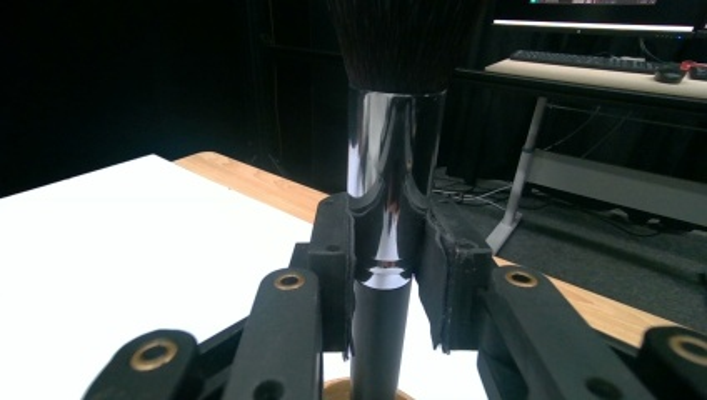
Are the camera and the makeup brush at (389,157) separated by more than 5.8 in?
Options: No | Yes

No

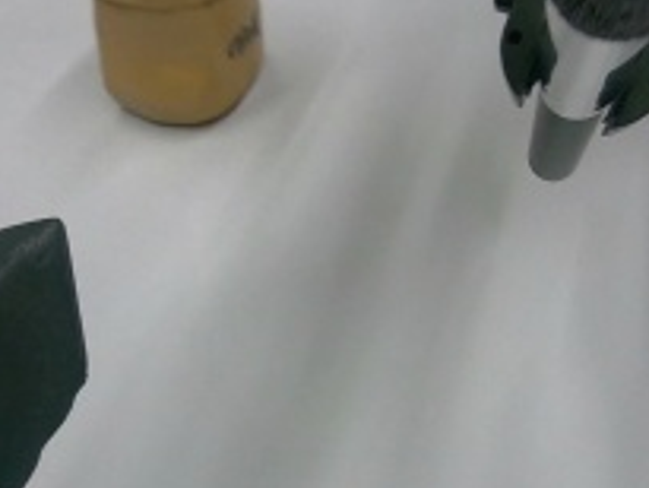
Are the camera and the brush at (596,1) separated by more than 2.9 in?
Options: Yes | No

Yes

